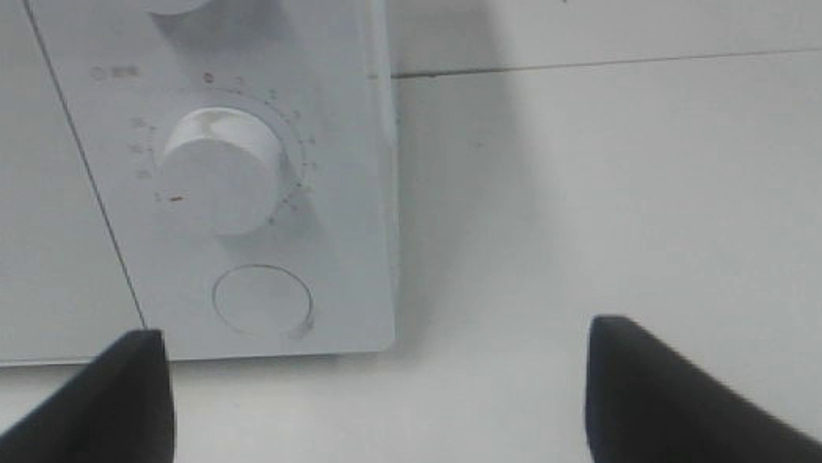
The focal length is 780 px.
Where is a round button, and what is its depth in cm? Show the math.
Position in the image: (261, 297)
Edges: (214, 302), (312, 302)
Size in pixels = 312 - 214 = 98 px
Actual size: about 3.6 cm
Distance = focal length * actual size / size in pixels = 780 * 3.6 / 98 = 28.7 cm
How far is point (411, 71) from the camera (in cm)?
52.0
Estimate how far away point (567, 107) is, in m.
0.480
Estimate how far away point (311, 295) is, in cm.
28.0
